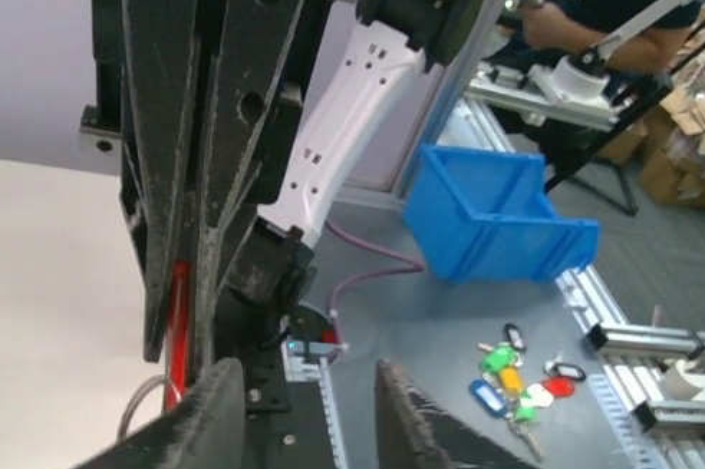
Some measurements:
(1) Was the camera aimed too far left to have the yellow-tagged key at x=510, y=380 centred?
Solution: Yes.
(2) Which direction, left or right, would you tug the blue bin at x=494, y=237 to get it nearer the middle of the image?
Solution: Left.
(3) If I poke the yellow-tagged key at x=510, y=380 on its left side, will it slide toward the centre of the photo?
Solution: No.
